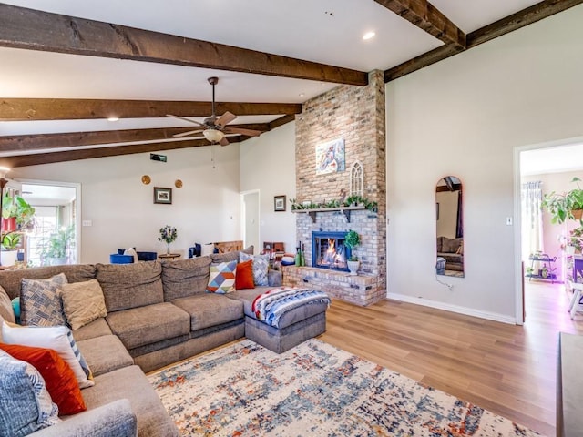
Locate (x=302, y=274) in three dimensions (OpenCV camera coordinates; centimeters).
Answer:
(22, 110, 550)

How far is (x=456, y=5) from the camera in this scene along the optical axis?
3.24 metres

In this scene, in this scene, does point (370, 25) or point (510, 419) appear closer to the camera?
point (510, 419)

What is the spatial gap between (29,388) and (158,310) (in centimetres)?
184

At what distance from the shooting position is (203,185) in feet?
24.8

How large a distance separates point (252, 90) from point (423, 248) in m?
3.77

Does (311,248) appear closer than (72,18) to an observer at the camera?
No

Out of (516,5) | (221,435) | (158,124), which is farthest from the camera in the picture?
(158,124)

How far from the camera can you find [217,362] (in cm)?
266

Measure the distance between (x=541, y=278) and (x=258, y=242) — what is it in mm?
6597

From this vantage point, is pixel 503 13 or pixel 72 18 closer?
pixel 72 18

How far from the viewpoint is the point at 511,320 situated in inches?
142

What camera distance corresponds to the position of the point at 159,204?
6781 millimetres

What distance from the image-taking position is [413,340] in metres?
3.15

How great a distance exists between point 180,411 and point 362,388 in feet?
4.53

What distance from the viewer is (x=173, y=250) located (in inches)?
275

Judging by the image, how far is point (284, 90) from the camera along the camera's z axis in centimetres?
500

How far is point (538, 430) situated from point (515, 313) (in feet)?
7.28

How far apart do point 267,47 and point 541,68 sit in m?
3.35

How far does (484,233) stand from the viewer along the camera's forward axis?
3.88 metres

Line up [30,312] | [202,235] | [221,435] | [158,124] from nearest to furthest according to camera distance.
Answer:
[221,435] < [30,312] < [158,124] < [202,235]

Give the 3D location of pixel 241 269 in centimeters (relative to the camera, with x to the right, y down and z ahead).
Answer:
(-65, 67, 366)

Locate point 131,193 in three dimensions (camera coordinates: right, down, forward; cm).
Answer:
(-363, -57, 636)
